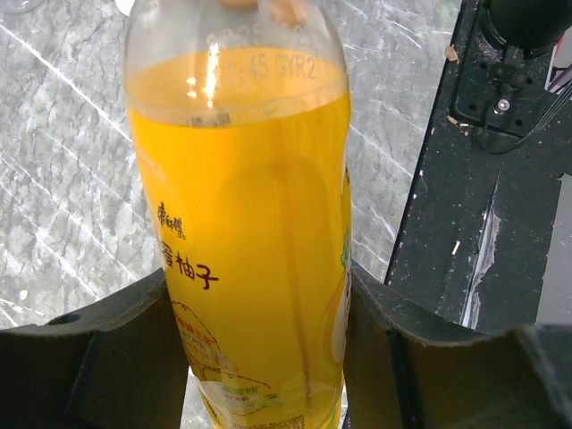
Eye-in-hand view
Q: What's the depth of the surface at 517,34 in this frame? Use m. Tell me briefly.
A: Seen from the camera, the surface at 517,34 lies at a depth of 0.281 metres.
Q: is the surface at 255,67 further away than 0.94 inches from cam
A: yes
